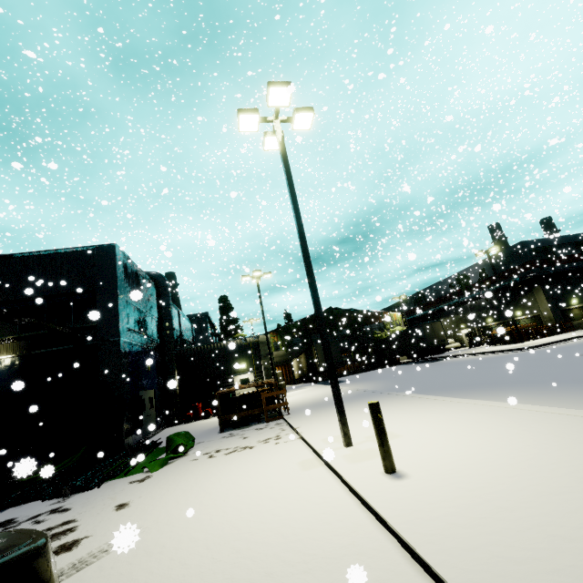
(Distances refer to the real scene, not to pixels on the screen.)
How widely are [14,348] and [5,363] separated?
2.22 ft

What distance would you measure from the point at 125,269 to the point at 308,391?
15810 millimetres

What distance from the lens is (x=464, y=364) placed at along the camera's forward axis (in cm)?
2228

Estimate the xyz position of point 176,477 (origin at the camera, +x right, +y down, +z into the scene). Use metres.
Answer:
(-3.09, 4.99, 7.81)

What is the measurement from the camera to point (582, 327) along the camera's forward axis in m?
32.2

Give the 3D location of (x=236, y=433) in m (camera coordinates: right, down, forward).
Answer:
(-2.36, 6.06, 12.48)

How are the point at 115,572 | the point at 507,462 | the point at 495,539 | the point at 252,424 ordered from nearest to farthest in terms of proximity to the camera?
the point at 495,539 < the point at 115,572 < the point at 507,462 < the point at 252,424

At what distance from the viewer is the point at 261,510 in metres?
4.93

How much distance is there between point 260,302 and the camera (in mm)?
23391

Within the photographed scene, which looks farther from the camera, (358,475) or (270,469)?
(270,469)

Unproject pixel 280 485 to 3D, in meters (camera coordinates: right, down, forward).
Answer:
(-0.23, 3.89, 5.86)

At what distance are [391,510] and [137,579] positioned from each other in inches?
133

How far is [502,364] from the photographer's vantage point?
17953mm

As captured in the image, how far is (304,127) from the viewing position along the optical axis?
981 cm

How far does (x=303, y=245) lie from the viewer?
8.22 m

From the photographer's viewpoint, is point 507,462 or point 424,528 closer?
point 424,528

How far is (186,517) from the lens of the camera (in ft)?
17.1

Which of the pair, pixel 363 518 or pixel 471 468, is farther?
pixel 471 468

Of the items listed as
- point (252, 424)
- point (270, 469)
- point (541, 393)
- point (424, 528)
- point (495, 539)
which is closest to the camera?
point (495, 539)

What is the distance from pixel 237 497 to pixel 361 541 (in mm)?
2986

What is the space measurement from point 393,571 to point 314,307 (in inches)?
213

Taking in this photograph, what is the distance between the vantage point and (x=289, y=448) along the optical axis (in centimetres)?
840

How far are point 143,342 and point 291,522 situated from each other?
1654cm
